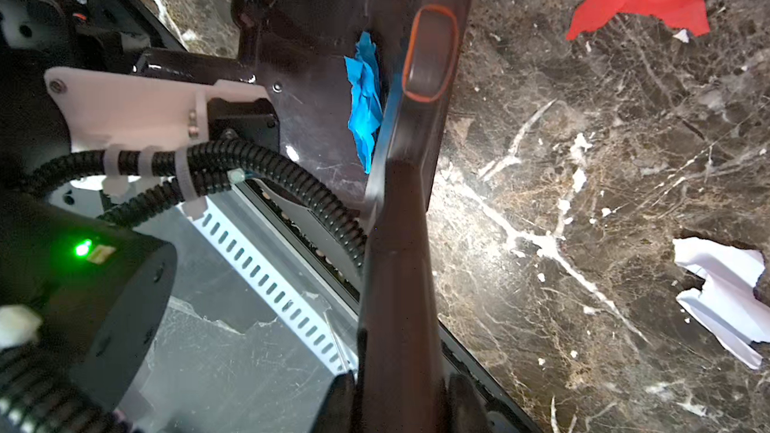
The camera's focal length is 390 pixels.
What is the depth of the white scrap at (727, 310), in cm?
24.3
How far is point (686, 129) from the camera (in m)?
0.245
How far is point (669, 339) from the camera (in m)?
0.285
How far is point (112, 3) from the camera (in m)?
0.331
